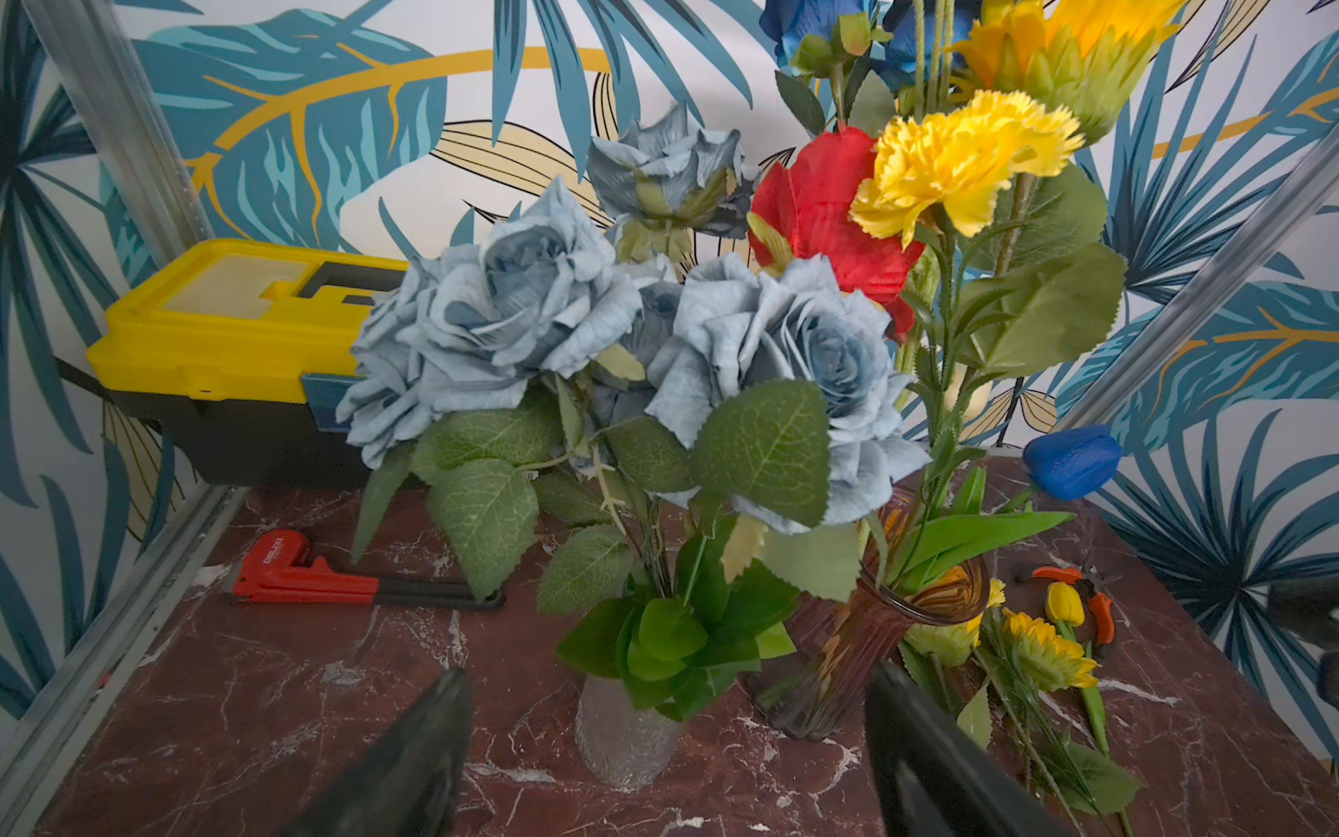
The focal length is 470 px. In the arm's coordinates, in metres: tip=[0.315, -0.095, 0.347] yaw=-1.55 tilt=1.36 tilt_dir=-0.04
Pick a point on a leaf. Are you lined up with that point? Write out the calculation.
Leaf: pixel (481, 501)
Spot straight below the gripper: below the image
Gap right in the image ~ -0.056 m
Gap up in the image ~ 0.064 m
Image right, in the arm's axes = (cos(yaw), sin(yaw)) = (cos(-1.55), sin(-1.55)) = (0.021, -1.000)
Image up, in the arm's axes = (-sin(yaw), cos(yaw)) = (1.000, 0.021)
Move = gap right * image right + gap up * image up = -0.056 * (0.021, -1.000) + 0.064 * (1.000, 0.021) = (0.063, 0.057) m
Target = tip + move = (0.315, -0.095) + (0.063, 0.057) = (0.378, -0.038) m
Distance to move = sqrt(0.063**2 + 0.057**2) = 0.085 m
Lined up (within 0.02 m)? 0.085 >= 0.02, so no
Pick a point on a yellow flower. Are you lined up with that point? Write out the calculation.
Yellow flower: pixel (950, 158)
Spot straight below the gripper: below the image
Gap right in the image ~ 0.077 m
Gap up in the image ~ 0.130 m
Image right, in the arm's axes = (cos(yaw), sin(yaw)) = (cos(-1.55), sin(-1.55)) = (0.021, -1.000)
Image up, in the arm's axes = (-sin(yaw), cos(yaw)) = (1.000, 0.021)
Move = gap right * image right + gap up * image up = 0.077 * (0.021, -1.000) + 0.130 * (1.000, 0.021) = (0.132, -0.074) m
Target = tip + move = (0.315, -0.095) + (0.132, -0.074) = (0.447, -0.169) m
Distance to move = sqrt(0.132**2 + (-0.074)**2) = 0.151 m
Lined up (within 0.02 m)? 0.151 >= 0.02, so no
